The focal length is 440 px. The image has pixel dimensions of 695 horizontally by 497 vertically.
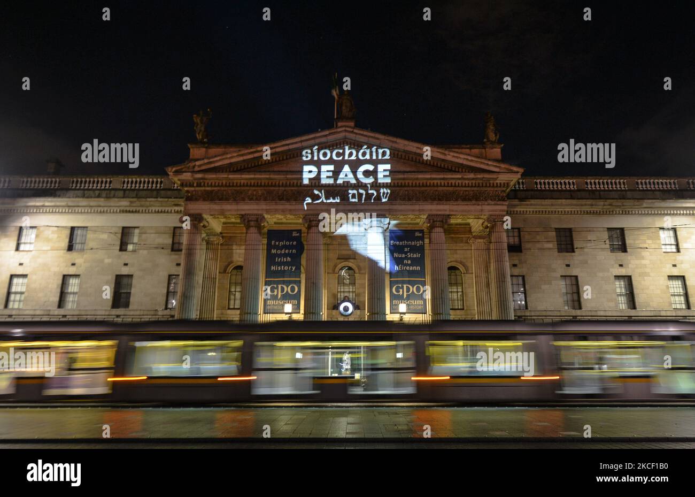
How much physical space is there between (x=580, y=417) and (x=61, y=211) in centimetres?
3639

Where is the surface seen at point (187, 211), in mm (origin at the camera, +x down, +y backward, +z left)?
(-2477, -29422, 10564)

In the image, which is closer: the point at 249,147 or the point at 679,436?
the point at 679,436

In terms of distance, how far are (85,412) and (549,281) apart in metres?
29.5

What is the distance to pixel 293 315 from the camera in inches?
1181

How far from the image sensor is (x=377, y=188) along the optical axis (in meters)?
29.3

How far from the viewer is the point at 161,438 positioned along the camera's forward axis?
10.8 metres

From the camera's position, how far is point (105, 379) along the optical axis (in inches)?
642

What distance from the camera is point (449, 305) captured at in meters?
28.4

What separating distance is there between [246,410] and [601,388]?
515 inches

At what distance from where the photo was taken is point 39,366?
16516 mm

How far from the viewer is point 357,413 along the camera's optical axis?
15.3 metres

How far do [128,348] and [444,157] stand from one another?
847 inches

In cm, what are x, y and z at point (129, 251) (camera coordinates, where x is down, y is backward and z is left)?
(20, -3372, 1657)

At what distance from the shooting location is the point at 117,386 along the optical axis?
16.2 metres

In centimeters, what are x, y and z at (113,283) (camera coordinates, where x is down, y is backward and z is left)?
(259, -3306, 1744)

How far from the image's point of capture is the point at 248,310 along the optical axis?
28.1 metres

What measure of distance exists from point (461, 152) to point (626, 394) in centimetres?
1746

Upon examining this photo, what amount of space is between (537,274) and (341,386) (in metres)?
21.7

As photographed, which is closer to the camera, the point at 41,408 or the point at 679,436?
the point at 679,436
